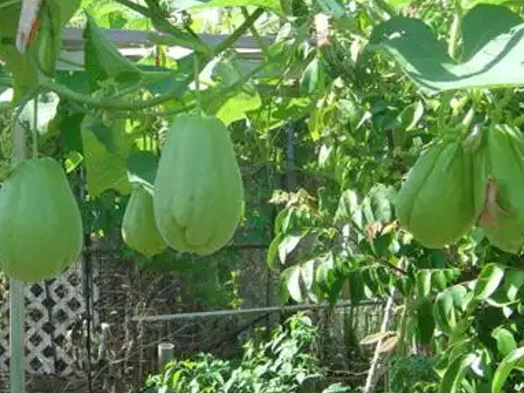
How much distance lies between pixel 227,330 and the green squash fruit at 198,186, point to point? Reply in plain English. Just about 3.82 m.
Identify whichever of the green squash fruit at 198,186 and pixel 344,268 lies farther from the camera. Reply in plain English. My answer is pixel 344,268.
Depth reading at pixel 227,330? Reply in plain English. Approximately 5.26 m.
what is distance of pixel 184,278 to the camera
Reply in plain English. 5.39 m, roughly.
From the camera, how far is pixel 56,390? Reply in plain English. Estimated at 5.27 m.
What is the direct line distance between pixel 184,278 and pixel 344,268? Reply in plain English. They're about 2.80 m apart.
